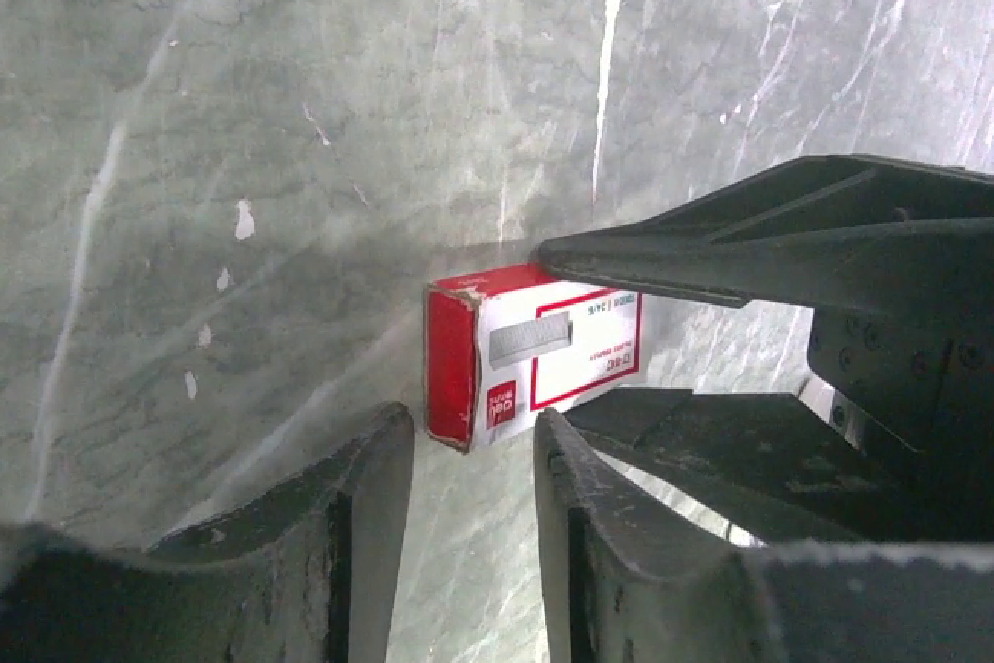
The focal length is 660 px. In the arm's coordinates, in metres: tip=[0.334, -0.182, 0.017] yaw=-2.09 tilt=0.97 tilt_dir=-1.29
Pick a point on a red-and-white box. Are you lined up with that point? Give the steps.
Red-and-white box: at (533, 336)
Spot straight below the gripper: (470, 418)
Gap right in the picture ~ 0.018 m
Gap up in the picture ~ 0.016 m
Picture right, in the arm's axes = (cos(yaw), sin(yaw)) = (cos(-2.09), sin(-2.09)) = (-0.496, -0.868)
Picture up, in the arm's axes = (-sin(yaw), cos(yaw)) = (0.868, -0.496)
Move = gap right * picture right + gap up * picture up = 0.018 * (-0.496, -0.868) + 0.016 * (0.868, -0.496) = (0.005, -0.024) m
Target = tip + move = (0.334, -0.182) + (0.005, -0.024) = (0.339, -0.206) m
Length of the move = sqrt(0.005**2 + (-0.024)**2) = 0.025 m
Lined up (within 0.02 m)? 0.025 >= 0.02, so no
